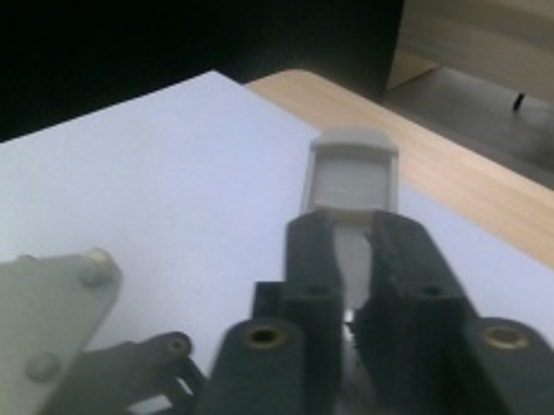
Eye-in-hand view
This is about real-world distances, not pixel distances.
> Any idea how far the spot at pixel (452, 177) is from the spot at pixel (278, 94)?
19.3 cm
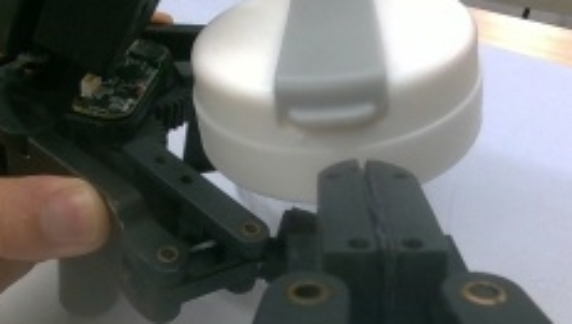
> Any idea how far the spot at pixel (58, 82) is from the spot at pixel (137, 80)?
2.1 cm
